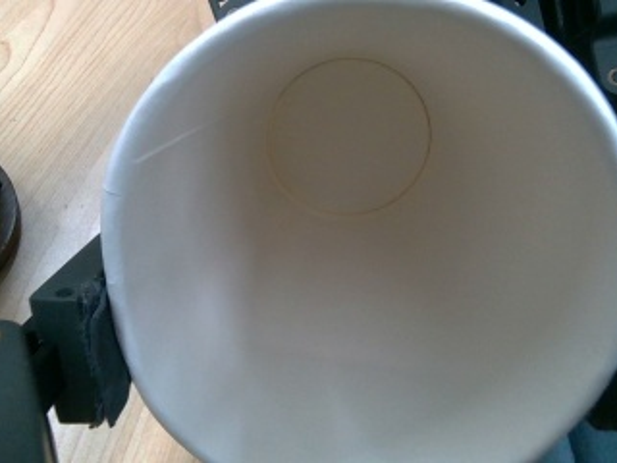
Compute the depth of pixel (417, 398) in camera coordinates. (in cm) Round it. 8 centimetres.
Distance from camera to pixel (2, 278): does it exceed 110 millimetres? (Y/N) Y.
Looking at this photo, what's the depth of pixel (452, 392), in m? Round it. 0.08 metres.
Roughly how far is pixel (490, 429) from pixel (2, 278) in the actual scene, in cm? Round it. 21 centimetres.
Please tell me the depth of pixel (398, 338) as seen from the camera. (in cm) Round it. 9 centimetres.
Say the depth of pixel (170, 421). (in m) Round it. 0.07 metres.
